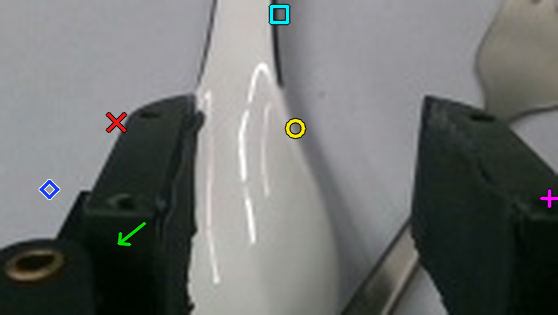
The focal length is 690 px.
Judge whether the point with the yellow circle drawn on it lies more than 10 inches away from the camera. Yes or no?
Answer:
No
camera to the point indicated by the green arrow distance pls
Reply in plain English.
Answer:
Roughly 2.8 inches from the viewpoint.
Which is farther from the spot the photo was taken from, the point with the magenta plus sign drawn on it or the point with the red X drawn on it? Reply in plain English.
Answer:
That's the point with the red X drawn on it.
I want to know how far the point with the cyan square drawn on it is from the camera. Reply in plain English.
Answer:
About 6.6 inches from the camera.
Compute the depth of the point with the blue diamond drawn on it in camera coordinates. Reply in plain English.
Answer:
Estimated at 6.1 inches.
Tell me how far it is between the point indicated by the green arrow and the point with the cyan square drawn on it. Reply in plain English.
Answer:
I get 4.2 inches.
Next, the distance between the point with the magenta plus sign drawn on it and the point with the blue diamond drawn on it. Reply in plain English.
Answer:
It comes to 4.5 inches.
